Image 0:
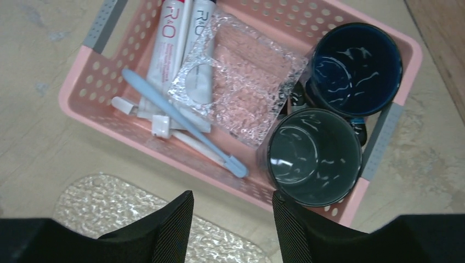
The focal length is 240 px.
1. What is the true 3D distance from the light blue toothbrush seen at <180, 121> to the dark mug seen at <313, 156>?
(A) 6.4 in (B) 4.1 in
A
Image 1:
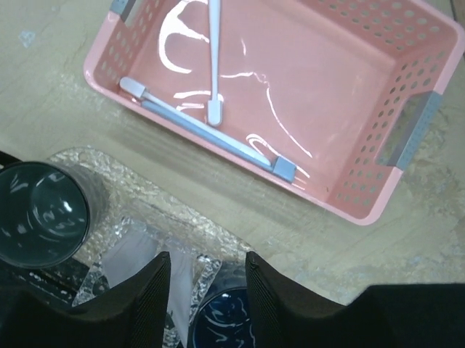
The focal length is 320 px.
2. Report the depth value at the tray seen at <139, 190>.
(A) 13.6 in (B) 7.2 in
A
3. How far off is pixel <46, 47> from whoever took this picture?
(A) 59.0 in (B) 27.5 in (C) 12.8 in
C
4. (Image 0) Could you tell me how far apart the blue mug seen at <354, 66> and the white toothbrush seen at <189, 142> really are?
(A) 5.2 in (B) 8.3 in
B
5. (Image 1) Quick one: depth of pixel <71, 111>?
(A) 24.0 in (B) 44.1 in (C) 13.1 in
C
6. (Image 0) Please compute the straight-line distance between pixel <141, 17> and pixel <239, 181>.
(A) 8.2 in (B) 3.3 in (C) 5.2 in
A
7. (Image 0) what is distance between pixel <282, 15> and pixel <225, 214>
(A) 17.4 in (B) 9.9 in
B
